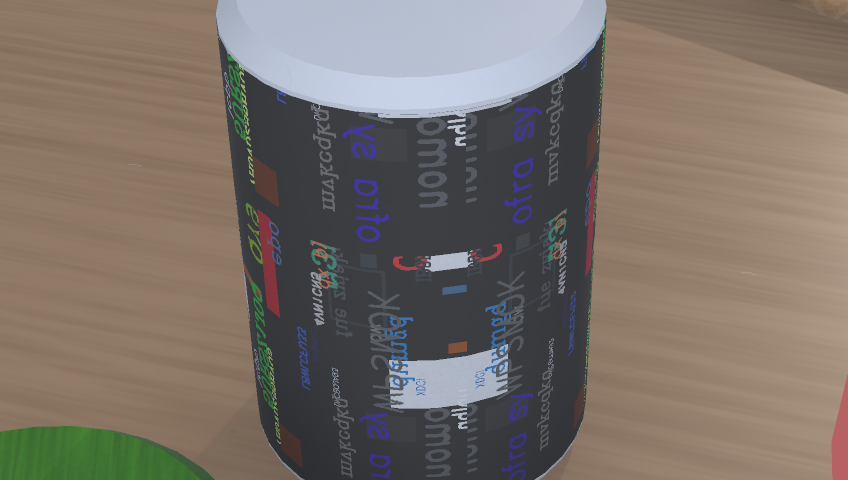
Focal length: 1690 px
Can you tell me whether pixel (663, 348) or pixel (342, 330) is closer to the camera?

pixel (342, 330)

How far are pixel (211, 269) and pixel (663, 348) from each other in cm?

11.5 cm

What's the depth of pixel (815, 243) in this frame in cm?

43.2 cm

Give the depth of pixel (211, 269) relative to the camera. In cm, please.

42.8 cm

